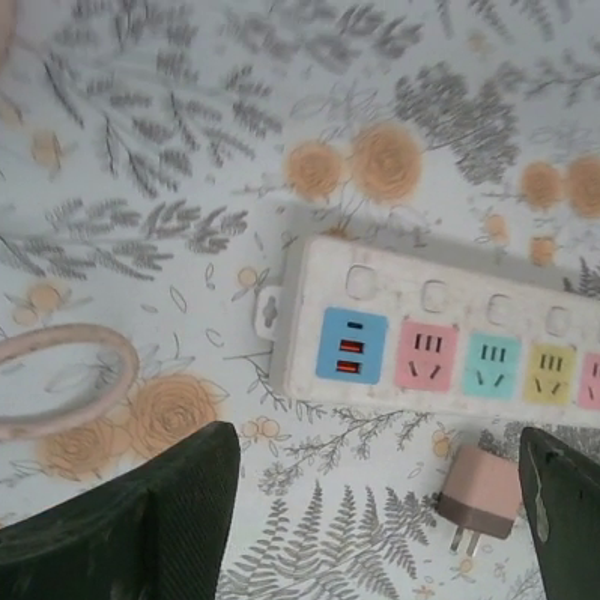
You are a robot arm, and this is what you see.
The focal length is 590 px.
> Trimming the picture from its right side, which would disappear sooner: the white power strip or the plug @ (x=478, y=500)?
the plug
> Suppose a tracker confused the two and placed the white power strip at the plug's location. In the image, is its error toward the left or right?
right
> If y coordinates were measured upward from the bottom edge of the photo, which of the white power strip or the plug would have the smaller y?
the plug
